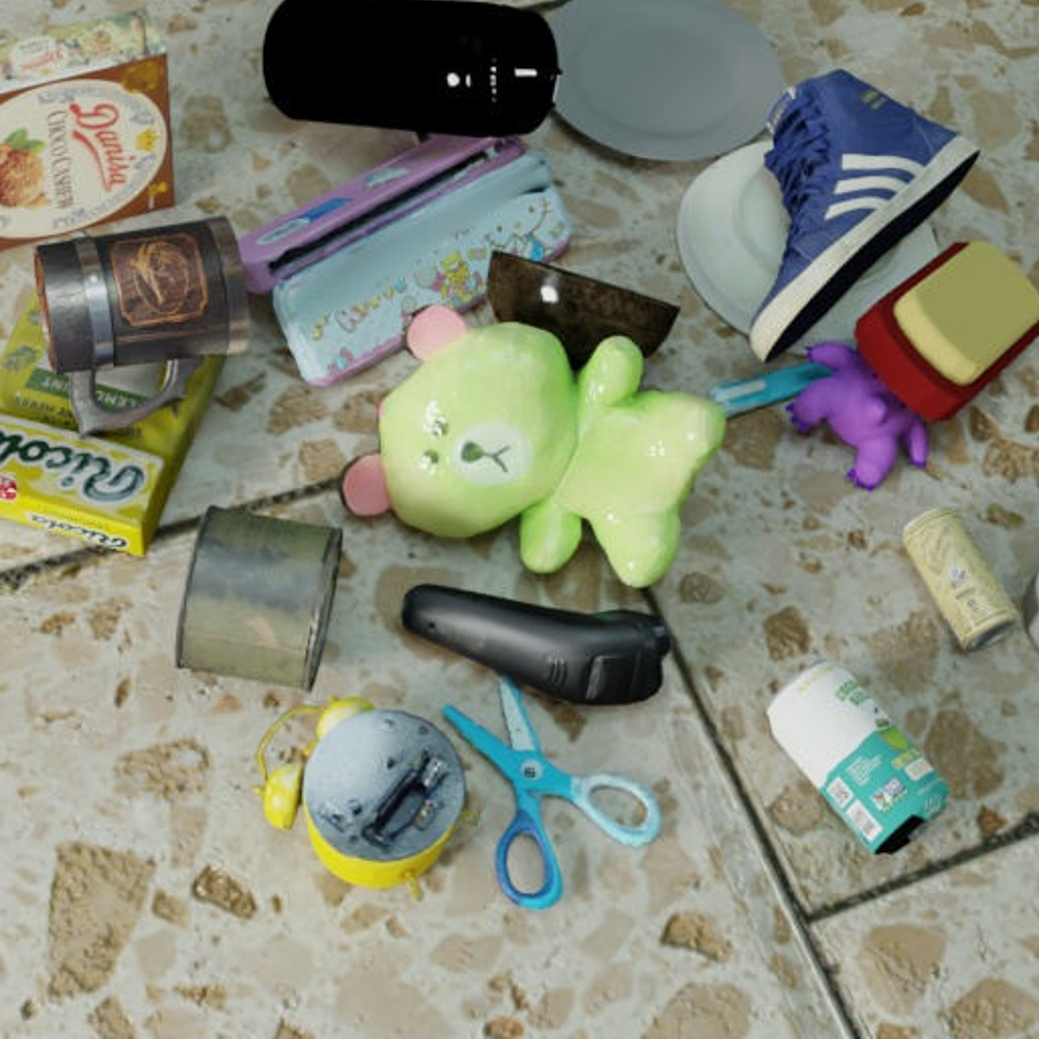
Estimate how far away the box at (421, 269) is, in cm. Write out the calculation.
Opposite edges: (286, 343), (562, 196)
Real span ≈ 20.0 cm
Span in the image = √((562 - 286)² + (343 - 196)²) = 313 px
Focal length ≈ 1860 px
Distance from the camera = focal length × real span / span in the image = 1860 × 20.0 / 313 = 118.8 cm
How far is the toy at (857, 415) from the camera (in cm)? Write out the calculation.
Opposite edges: (809, 346), (922, 467)
Real span ≈ 10.3 cm
Span in the image = √((922 - 809)² + (467 - 346)²) = 166 px
Distance from the camera = focal length × real span / span in the image = 1860 × 10.3 / 166 = 115.4 cm
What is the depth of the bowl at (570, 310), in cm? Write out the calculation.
Opposite edges: (487, 280), (666, 338)
Real span ≈ 11.6 cm
Span in the image = √((666 - 487)² + (338 - 280)²) = 188 px
Distance from the camera = focal length × real span / span in the image = 1860 × 11.6 / 188 = 114.8 cm
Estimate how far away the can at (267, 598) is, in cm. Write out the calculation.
Opposite edges: (273, 517), (243, 679)
Real span ≈ 8.9 cm
Span in the image = √((273 - 243)² + (679 - 517)²) = 165 px
Distance from the camera = focal length × real span / span in the image = 1860 × 8.9 / 165 = 100.3 cm
